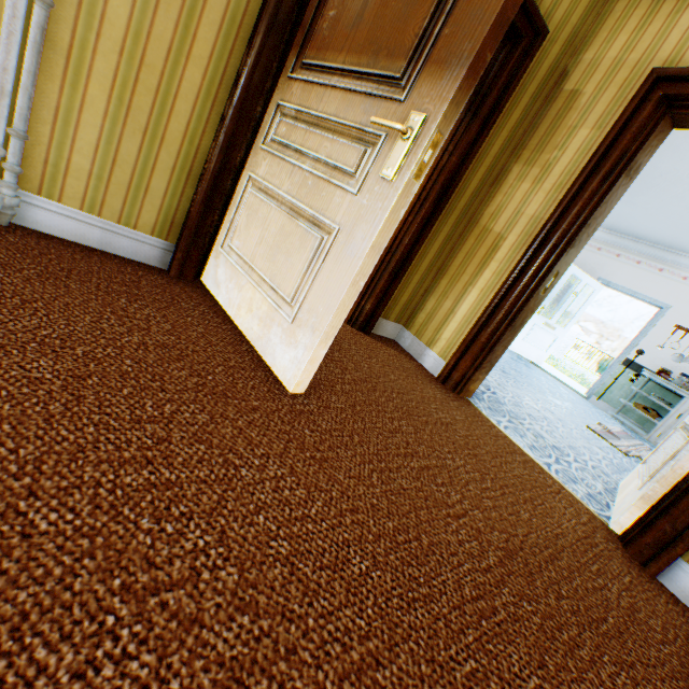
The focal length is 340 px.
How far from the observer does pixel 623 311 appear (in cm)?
6047

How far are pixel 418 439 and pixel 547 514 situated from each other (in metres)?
0.77

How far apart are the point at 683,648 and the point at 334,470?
5.10ft

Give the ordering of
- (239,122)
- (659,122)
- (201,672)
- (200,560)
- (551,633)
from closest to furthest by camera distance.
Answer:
1. (201,672)
2. (200,560)
3. (551,633)
4. (239,122)
5. (659,122)

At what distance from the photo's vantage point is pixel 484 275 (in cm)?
281

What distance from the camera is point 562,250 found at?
244cm

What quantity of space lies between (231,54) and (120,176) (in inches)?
32.1

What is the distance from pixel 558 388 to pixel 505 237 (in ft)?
16.6

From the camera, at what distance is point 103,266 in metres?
1.70

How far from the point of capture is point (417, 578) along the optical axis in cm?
100

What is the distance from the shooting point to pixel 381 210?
4.29 ft

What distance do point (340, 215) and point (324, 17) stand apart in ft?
3.37

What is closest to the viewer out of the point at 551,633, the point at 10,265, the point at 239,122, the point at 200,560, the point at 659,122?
the point at 200,560

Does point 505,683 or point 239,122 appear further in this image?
point 239,122

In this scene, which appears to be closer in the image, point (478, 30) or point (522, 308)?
point (478, 30)

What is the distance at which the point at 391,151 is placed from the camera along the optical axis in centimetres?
129

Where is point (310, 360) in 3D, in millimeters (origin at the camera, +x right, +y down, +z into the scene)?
(-148, 68, 1499)

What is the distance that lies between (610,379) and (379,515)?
7854mm

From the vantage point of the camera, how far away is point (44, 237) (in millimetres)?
1658

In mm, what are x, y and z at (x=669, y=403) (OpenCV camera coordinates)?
(5528, 999, 5867)

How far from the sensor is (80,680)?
0.52 metres

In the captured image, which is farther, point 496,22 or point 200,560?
point 496,22

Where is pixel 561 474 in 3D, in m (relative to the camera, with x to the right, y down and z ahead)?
(1.52, 0.91, 2.41)
